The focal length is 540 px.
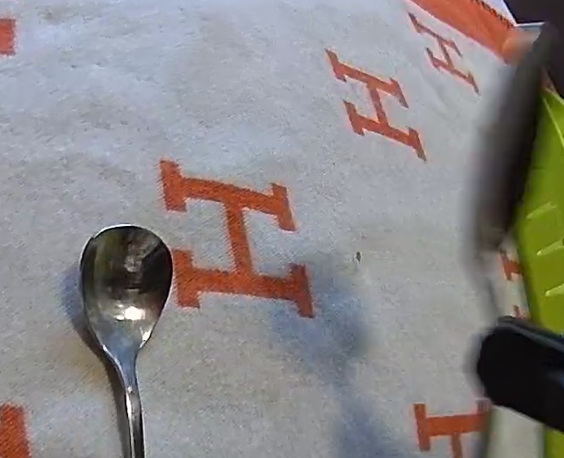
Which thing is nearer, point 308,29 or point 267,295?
point 267,295

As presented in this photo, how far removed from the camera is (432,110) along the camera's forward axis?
0.875 ft

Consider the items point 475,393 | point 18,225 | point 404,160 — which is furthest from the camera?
point 404,160

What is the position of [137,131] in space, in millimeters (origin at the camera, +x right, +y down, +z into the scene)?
(-41, -30, 157)

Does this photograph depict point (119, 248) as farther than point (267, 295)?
No

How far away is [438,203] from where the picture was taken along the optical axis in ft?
0.769

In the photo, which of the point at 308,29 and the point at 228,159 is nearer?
the point at 228,159

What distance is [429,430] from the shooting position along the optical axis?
180 millimetres

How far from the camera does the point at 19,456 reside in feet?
0.333

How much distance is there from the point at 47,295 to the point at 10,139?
0.046m

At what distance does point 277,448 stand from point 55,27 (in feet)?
0.479

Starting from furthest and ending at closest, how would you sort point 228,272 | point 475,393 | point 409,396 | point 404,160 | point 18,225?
point 404,160
point 475,393
point 409,396
point 228,272
point 18,225

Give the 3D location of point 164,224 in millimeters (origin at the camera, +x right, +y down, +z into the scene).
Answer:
(-32, -1, 148)

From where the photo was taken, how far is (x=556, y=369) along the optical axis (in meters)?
0.108

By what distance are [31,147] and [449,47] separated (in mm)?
271

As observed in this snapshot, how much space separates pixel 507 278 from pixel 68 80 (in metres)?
0.209

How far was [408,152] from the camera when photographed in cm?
23.5

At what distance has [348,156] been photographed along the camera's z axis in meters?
0.208

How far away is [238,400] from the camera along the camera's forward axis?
5.50 inches

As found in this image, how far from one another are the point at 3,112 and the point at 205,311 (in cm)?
7.9

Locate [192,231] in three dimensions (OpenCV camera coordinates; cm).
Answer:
(-2.5, 0.1, 15.3)

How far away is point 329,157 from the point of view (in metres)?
0.201

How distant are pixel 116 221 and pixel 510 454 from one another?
186 mm
